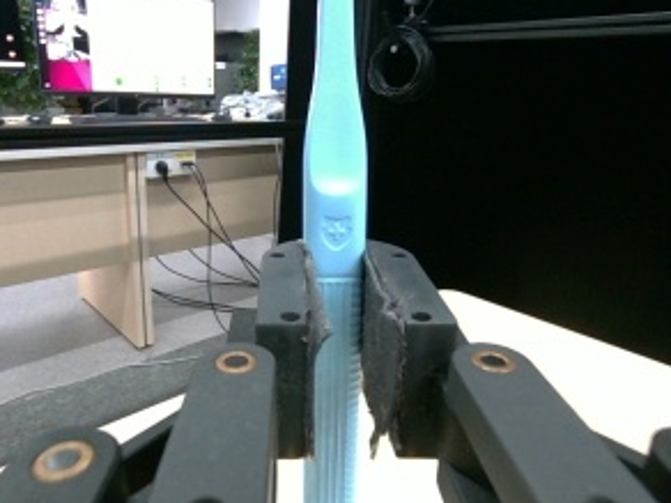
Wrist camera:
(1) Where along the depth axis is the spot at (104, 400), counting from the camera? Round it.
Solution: 1.36 m
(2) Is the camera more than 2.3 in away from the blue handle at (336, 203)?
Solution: yes
